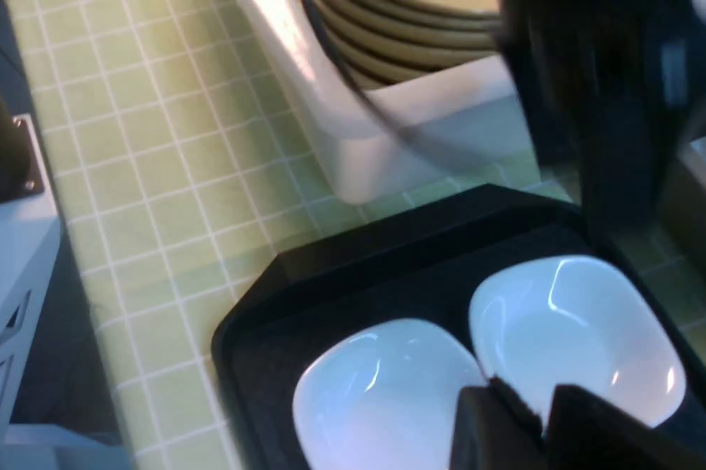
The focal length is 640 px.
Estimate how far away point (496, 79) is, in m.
0.379
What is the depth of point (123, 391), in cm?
43.5
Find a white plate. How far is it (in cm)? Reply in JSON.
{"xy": [567, 330], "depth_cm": 44.4}
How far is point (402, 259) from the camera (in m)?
0.465
